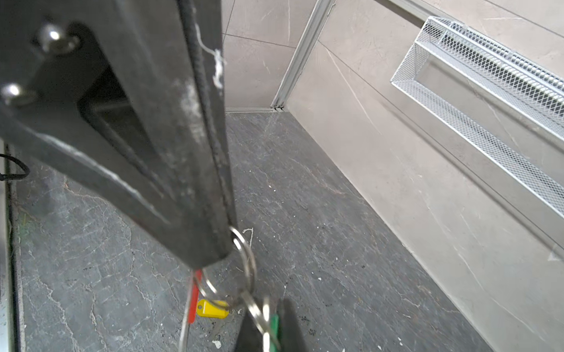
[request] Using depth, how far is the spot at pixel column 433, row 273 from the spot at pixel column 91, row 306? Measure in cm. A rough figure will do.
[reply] 70 cm.
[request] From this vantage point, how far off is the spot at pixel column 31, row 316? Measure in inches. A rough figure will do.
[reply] 12 in.
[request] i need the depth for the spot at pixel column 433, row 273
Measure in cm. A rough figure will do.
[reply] 68 cm.
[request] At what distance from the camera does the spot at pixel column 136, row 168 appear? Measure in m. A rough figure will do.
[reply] 0.08 m.
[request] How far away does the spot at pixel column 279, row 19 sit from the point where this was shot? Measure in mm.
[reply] 752 mm.
